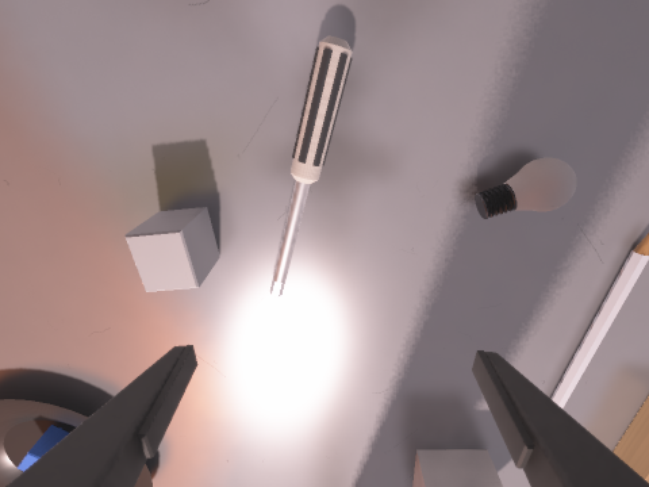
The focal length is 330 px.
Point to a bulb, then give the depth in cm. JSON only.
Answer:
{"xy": [530, 190], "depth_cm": 15.1}

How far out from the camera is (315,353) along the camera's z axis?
0.22 meters

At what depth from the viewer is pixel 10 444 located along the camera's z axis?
0.849ft

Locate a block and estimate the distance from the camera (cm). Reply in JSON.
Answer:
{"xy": [175, 249], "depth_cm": 15.2}

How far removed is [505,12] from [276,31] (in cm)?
9.8

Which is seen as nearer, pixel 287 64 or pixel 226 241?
pixel 287 64

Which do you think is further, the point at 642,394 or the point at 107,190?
the point at 642,394

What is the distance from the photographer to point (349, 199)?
0.18 meters

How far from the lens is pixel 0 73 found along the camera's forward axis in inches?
6.12

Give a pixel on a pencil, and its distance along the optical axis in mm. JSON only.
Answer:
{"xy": [605, 317], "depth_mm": 196}

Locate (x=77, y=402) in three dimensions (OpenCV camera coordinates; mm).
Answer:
(-181, 116, 244)

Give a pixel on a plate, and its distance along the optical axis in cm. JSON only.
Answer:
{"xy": [3, 438], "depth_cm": 25.6}

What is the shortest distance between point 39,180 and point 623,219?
31.0cm

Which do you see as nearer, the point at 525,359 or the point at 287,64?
the point at 287,64

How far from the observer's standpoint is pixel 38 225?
18.7 cm

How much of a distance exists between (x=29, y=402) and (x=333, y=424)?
8.17 inches

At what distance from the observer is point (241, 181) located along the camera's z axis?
0.17m

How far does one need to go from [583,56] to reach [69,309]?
0.31 metres

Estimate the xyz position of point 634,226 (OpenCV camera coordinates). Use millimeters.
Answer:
(166, -9, 180)

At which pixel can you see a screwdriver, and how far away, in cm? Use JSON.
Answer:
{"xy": [313, 140], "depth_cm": 15.0}

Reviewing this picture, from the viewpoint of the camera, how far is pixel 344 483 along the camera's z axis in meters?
0.28

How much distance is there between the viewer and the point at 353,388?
23.3 cm
